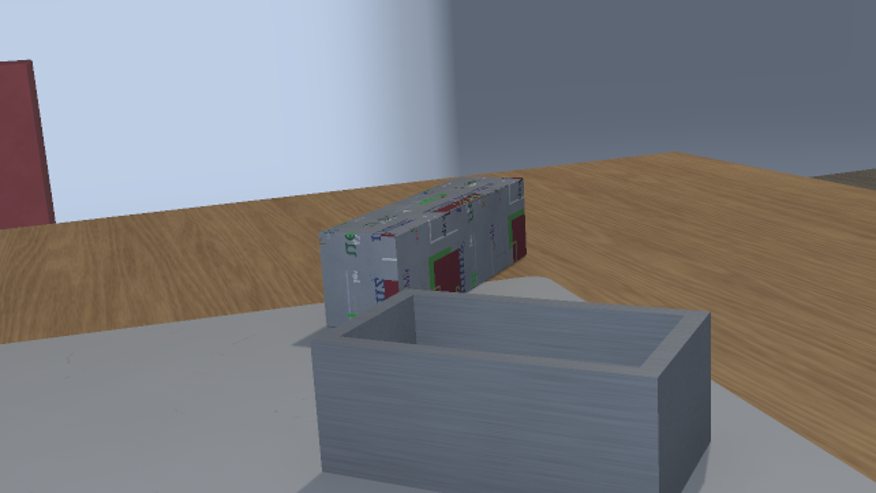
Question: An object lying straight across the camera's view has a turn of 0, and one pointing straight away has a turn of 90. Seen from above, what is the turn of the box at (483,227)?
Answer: 64 deg

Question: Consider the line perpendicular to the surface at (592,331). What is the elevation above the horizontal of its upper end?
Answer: 0 deg

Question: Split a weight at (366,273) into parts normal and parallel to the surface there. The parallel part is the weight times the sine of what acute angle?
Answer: 90 deg

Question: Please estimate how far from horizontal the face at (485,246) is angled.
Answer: 90 deg

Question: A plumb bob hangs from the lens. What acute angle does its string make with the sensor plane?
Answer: 13 deg

